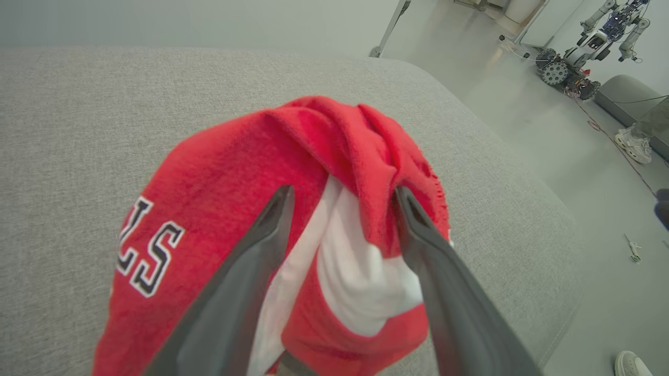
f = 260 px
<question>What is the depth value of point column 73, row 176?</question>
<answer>15.1 cm</answer>
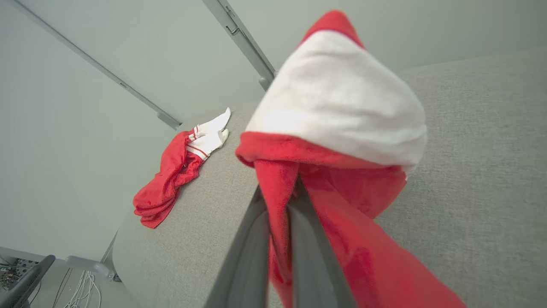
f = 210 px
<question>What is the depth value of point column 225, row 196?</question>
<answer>35.6 cm</answer>
